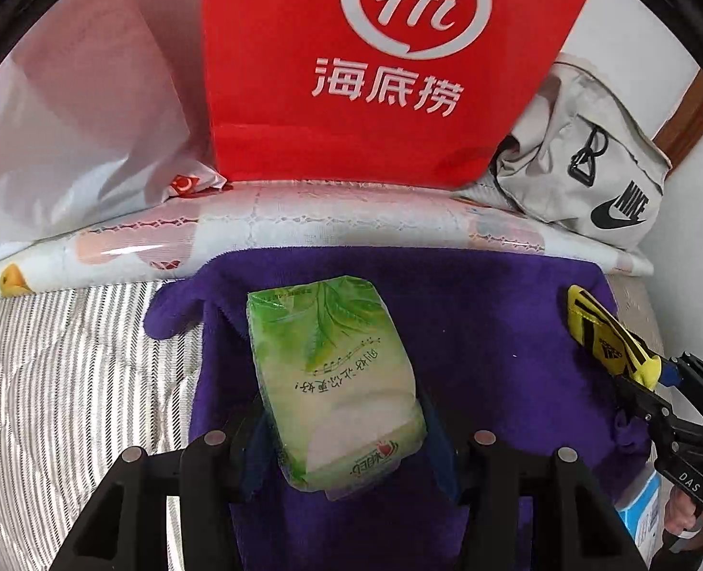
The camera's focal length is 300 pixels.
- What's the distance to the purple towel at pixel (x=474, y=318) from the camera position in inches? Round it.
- ~7 inches.
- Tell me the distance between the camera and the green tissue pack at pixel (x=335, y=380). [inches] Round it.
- ~4 inches.
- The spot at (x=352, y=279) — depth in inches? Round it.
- ~5 inches.
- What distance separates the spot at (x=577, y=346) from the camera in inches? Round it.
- ~8 inches.
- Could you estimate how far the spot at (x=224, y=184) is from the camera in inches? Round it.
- ~8 inches.
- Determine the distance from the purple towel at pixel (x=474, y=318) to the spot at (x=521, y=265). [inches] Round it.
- ~2 inches.
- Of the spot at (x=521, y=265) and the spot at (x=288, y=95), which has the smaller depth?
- The spot at (x=288, y=95).
